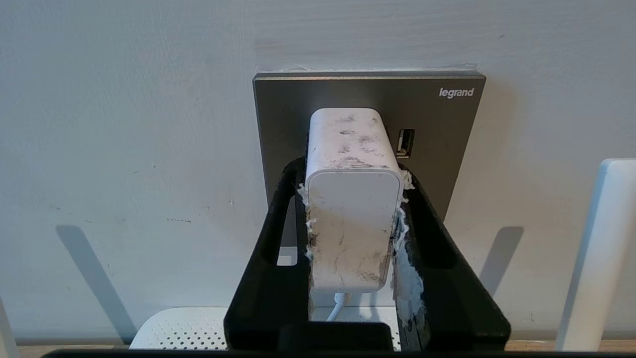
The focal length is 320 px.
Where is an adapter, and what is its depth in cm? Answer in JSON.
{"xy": [354, 219], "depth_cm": 10.2}
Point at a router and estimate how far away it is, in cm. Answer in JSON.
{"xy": [189, 327], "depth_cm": 20.7}
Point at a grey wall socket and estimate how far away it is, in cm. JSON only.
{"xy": [368, 95], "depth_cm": 12.7}
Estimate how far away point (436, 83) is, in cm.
12.5
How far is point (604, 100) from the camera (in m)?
0.136
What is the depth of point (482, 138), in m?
0.147
